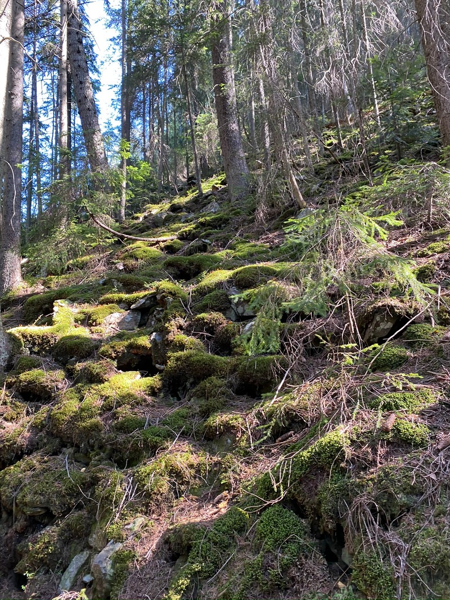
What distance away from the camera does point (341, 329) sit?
3902 millimetres

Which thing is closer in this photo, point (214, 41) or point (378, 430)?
point (378, 430)

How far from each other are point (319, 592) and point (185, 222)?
29.9 feet

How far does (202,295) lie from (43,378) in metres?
2.47

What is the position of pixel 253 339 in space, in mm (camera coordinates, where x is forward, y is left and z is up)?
(3566, -273, -384)

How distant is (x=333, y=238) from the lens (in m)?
3.45

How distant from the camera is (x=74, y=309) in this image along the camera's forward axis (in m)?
6.42

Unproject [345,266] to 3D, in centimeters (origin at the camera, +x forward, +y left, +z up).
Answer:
(341, -111, 31)

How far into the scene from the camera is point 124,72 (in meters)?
19.6

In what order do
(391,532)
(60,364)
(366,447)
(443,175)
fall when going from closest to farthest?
1. (391,532)
2. (366,447)
3. (443,175)
4. (60,364)

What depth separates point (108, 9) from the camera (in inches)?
762

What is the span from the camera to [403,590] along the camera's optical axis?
6.64ft

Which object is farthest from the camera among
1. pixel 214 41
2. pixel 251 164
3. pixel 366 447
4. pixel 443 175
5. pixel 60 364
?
pixel 251 164

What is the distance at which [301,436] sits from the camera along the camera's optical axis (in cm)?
317

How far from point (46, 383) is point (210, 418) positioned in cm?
251

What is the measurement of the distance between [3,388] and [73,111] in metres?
24.4

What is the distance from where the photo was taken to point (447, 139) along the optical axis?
19.0 feet

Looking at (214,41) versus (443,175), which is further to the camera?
(214,41)

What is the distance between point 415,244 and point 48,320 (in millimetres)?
5781

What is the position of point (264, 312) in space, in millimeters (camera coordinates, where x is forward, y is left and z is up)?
(3680, -393, -123)

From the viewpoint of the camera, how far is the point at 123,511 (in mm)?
3268

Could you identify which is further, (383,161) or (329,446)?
(383,161)

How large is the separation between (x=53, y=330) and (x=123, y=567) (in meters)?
3.80
